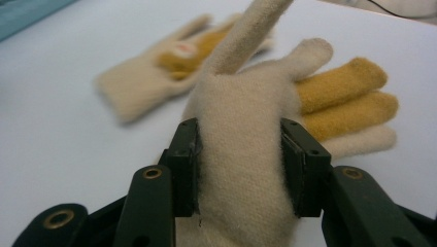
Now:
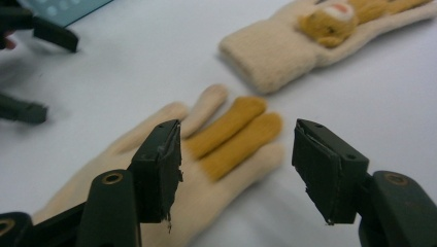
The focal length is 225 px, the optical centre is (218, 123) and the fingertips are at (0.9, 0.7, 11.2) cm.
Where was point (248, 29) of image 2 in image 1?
[119, 67]
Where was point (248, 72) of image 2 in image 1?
[114, 105]
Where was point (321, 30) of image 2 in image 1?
[170, 67]
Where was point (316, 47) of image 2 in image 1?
[167, 81]
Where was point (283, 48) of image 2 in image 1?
[142, 83]
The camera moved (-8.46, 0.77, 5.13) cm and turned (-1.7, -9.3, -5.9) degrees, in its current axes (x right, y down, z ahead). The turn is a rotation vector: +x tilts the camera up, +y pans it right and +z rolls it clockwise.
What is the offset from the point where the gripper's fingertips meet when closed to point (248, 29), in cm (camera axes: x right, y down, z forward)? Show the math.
In image 1: (119, 67)
Lens distortion: small
With the camera's turn undone = (119, 67) rotated by (1.7, 9.3, 5.9) degrees = (166, 55)
Parallax in x = 166 - 248 = -82 px
Pixels from centre = 166 - 218 = -52 px
Depth = (focal length × move right - pixels from centre × move ahead) / parallax = (225 × (-8.46) - (-52) × 5.13) / (-82) = (-1903.5 - (-266.76)) / (-82) = -1636.74 / (-82) = 20.0 cm
Right of the camera = (x - centre x) × depth / focal length = (248 - 218) × 20.0 / 225 = 2.7 cm
Down from the camera = (y - centre y) × depth / focal length = (29 - 123) × 20.0 / 225 = -8.4 cm
Offset = (right, down, depth) - fingertips = (2.7, -8.4, 20.0) - (0.9, 0.7, 11.2) = (1.8, -9.1, 8.8) cm
Between the fingers? no
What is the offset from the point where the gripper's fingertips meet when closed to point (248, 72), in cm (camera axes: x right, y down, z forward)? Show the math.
In image 1: (114, 105)
Lens distortion: small
With the camera's turn undone = (114, 105) rotated by (1.7, 9.3, 5.9) degrees = (158, 91)
Parallax in x = 158 - 248 = -90 px
Pixels from centre = 158 - 218 = -60 px
Depth = (focal length × move right - pixels from centre × move ahead) / parallax = (225 × (-8.46) - (-60) × 5.13) / (-90) = (-1903.5 - (-307.8)) / (-90) = -1595.7 / (-90) = 17.7 cm
Right of the camera = (x - centre x) × depth / focal length = (248 - 218) × 17.7 / 225 = 2.4 cm
Down from the camera = (y - centre y) × depth / focal length = (72 - 123) × 17.7 / 225 = -4.0 cm
Offset = (right, down, depth) - fingertips = (2.4, -4.0, 17.7) - (0.9, 0.7, 11.2) = (1.5, -4.7, 6.5) cm
Between the fingers? no
